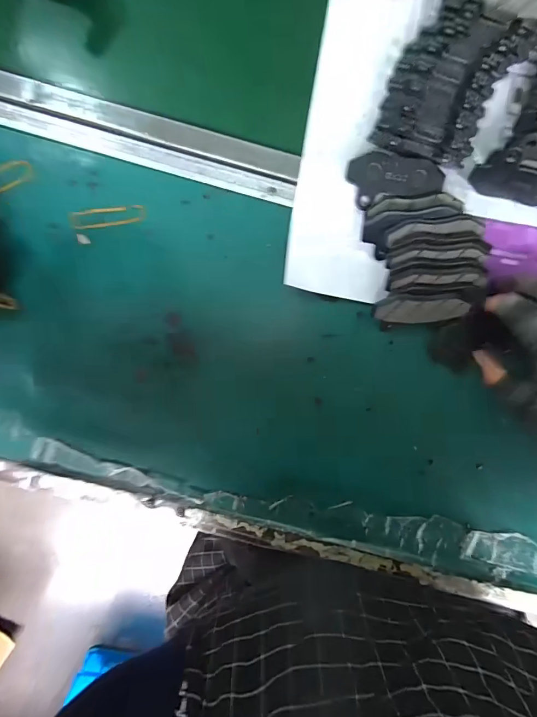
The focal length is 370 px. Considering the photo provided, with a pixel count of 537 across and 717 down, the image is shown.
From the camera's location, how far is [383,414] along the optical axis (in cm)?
32.3

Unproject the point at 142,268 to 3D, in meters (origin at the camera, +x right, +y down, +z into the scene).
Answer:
(-0.102, -0.073, 0.305)

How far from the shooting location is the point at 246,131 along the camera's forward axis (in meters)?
0.302

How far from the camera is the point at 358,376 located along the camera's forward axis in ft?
1.041

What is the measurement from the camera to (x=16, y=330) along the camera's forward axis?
0.306 metres

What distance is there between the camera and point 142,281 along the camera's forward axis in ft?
1.000

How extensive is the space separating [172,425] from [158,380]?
40 millimetres

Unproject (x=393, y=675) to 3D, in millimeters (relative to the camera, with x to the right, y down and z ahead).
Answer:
(58, 147, 174)

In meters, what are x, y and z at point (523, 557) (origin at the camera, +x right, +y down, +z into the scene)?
(0.224, 0.174, 0.329)

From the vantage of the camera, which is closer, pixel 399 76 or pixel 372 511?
pixel 399 76

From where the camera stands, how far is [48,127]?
29.6 cm

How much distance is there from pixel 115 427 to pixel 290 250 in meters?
0.205

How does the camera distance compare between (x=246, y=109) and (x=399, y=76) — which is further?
(x=246, y=109)

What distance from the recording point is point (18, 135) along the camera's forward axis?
0.290m

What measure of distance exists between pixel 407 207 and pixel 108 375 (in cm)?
27.4

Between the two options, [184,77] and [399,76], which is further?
[184,77]

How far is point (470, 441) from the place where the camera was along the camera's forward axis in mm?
320

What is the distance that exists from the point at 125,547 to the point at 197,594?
122.6cm

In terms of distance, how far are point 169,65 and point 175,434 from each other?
0.984 feet

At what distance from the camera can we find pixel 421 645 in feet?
0.623

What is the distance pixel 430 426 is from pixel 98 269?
0.307 meters
